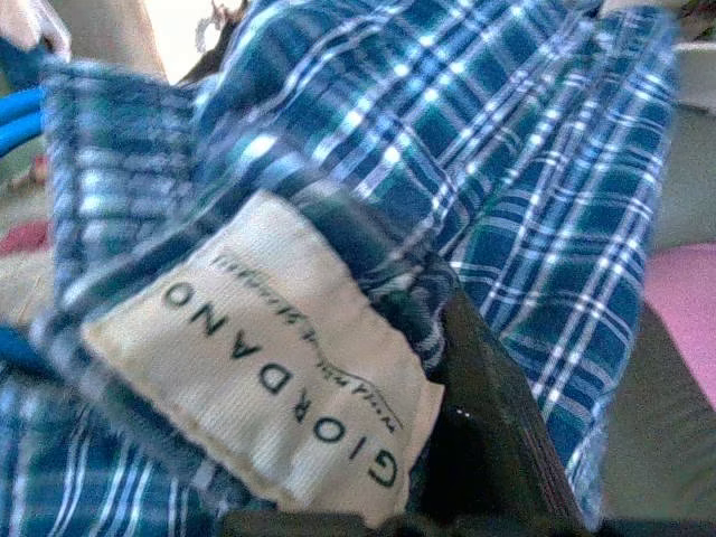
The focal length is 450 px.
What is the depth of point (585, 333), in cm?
9.7
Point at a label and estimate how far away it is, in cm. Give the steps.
Position in the image: (264, 354)
Edge pixels: (204, 449), (375, 311)
Apparent span = √((375 - 204)² + (449 - 311)²) = 220 px
Actual span ≈ 2.9 cm
Depth = focal length × actual span / apparent span = 450 × 2.9 / 220 = 5.9 cm
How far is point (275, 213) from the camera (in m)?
0.065
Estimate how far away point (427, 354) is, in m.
0.068
